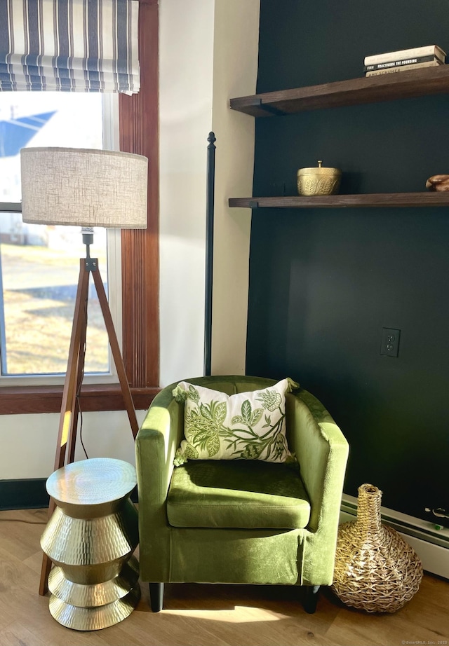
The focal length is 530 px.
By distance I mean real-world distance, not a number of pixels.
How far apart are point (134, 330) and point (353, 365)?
1034 millimetres

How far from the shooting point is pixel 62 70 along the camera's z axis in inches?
88.9

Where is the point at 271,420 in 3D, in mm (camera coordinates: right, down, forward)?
(185, 380, 2084)

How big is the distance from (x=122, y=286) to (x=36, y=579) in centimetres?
129

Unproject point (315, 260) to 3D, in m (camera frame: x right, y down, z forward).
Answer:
(0.41, -0.28, 2.38)

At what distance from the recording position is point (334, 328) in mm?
2355

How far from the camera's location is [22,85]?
2250 millimetres

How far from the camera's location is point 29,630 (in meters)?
1.83

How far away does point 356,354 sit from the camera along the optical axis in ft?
7.54

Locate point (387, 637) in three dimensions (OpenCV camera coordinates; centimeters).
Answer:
(56, 108, 183)

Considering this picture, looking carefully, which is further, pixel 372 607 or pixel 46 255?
pixel 46 255

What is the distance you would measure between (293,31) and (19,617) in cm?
256

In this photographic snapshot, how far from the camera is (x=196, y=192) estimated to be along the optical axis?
236cm

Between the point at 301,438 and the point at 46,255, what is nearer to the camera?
the point at 301,438

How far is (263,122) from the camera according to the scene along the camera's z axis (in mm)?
2439

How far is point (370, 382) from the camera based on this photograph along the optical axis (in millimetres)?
2275

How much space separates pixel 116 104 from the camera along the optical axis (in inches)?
94.6

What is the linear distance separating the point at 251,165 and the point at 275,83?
369mm

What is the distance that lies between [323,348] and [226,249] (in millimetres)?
629

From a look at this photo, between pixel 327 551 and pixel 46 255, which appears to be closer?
pixel 327 551

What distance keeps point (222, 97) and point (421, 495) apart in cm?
187
